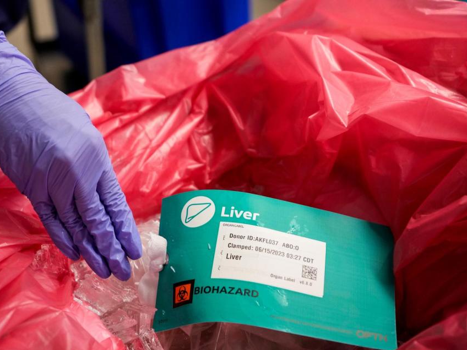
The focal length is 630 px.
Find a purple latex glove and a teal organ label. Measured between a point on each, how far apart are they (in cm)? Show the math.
Purple latex glove: at (45, 153), depth ≈ 46.6 cm
Teal organ label: at (275, 268), depth ≈ 47.5 cm
Difference across the image ≈ 18.9 cm
Depth difference = 47.5 − 46.6 = 0.9 cm
Straight-line distance = √(difference across the image² + depth difference²) = √(18.9² + 0.9²) = 18.9 cm
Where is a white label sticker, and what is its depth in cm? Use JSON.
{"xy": [270, 258], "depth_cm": 47.8}
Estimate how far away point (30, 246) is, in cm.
51.0
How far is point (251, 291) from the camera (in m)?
0.46
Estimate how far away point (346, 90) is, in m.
0.52
